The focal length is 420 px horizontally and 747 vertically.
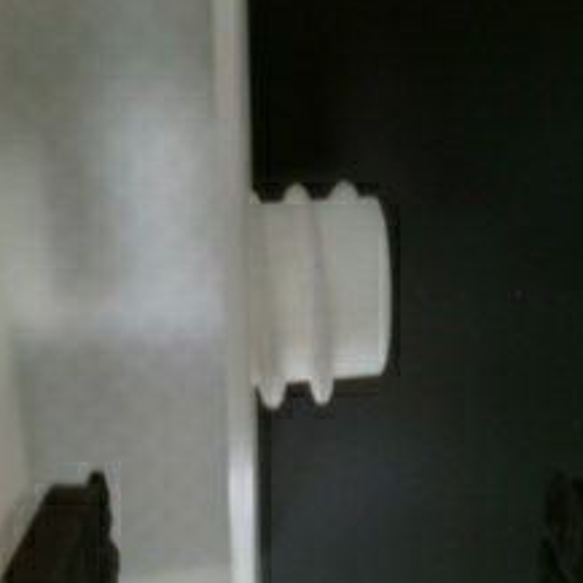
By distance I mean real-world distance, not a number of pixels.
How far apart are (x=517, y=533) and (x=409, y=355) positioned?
0.054 meters

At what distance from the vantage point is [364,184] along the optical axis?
0.368 feet

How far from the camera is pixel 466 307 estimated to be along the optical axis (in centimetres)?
12.1

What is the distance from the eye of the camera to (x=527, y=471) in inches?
5.27

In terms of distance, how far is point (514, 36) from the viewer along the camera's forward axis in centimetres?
10.8

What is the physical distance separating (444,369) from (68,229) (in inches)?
4.11

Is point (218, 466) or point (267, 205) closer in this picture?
point (267, 205)

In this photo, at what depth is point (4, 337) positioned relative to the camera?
11.1 cm

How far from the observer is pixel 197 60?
0.102 meters

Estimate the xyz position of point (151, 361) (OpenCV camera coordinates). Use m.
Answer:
(-0.038, 0.011, 0.115)

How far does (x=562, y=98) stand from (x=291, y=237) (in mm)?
82

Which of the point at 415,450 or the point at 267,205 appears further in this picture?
the point at 415,450

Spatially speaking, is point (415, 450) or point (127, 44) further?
point (415, 450)

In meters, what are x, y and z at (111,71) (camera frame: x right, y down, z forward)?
(-0.042, -0.029, 0.101)

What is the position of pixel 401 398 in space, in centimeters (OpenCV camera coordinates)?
(3.3, 1.8, 12.5)

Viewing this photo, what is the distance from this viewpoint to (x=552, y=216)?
0.118m

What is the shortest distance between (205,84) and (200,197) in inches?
0.62

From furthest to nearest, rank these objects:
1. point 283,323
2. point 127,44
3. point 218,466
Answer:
1. point 218,466
2. point 127,44
3. point 283,323

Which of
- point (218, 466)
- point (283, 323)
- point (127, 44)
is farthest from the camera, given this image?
point (218, 466)

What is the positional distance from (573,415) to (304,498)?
0.085 m

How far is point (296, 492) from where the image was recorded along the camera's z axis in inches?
5.06

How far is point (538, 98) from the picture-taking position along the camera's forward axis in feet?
0.366

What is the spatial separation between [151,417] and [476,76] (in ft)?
0.331
